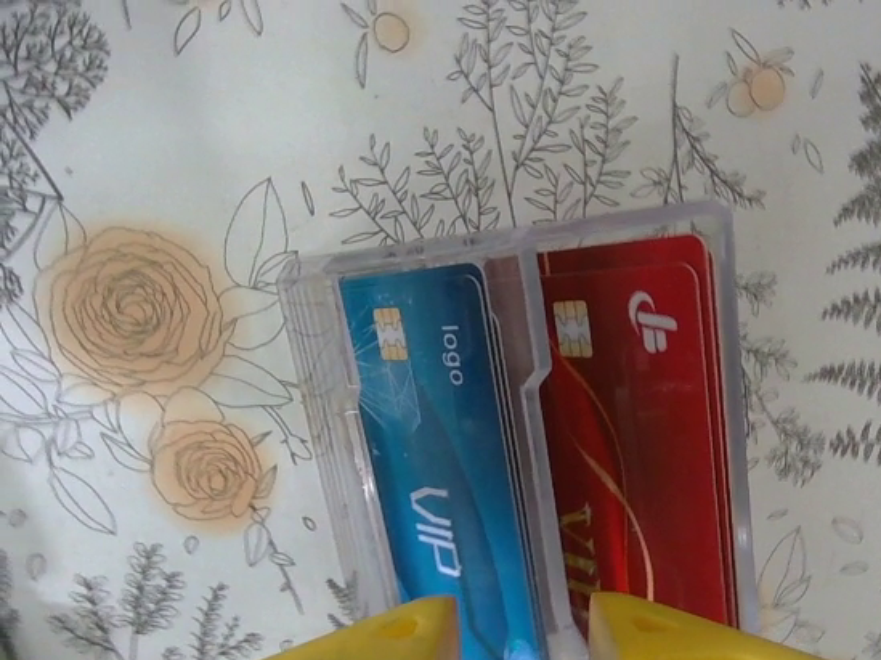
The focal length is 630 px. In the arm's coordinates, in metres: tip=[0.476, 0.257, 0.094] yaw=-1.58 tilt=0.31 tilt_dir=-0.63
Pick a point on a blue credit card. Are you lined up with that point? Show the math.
Blue credit card: at (426, 434)
Spot straight below the gripper: (500, 552)
Offset right in the image: about -0.012 m
Offset up in the image: about 0.021 m
Image right, in the arm's axes = (cos(yaw), sin(yaw)) = (cos(-1.58), sin(-1.58)) = (-0.009, -1.000)
Image up, in the arm's axes = (-sin(yaw), cos(yaw)) = (1.000, -0.009)
Move = offset right * image right + offset up * image up = -0.012 * (-0.009, -1.000) + 0.021 * (1.000, -0.009) = (0.021, 0.012) m
Target = tip + move = (0.476, 0.257) + (0.021, 0.012) = (0.497, 0.269) m
Distance to move = sqrt(0.021^2 + 0.012^2) = 0.024 m
Lined up (within 0.02 m)? 0.024 >= 0.02, so no
